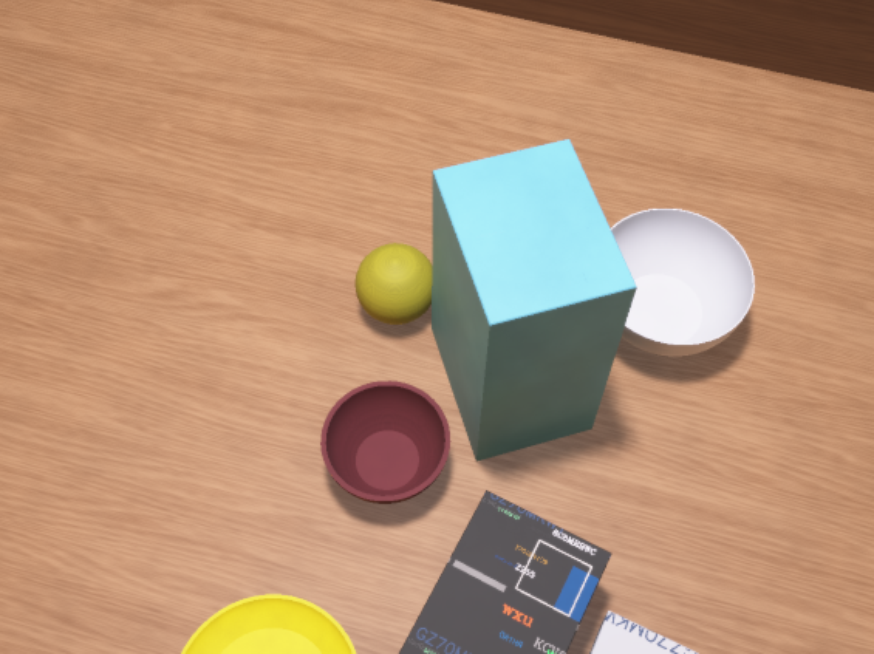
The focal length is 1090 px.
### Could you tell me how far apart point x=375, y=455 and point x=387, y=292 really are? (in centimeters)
12.7 centimetres

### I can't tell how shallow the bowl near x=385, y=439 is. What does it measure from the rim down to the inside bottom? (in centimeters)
4.0 centimetres

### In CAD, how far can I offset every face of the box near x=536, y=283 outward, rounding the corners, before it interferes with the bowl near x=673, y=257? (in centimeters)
2.9 centimetres

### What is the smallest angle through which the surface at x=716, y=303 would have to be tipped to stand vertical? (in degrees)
43°

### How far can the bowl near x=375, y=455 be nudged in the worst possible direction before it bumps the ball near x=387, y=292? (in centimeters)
6.0 centimetres

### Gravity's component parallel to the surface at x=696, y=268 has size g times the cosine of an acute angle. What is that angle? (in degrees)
42°

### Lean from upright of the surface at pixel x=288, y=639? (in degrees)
89°

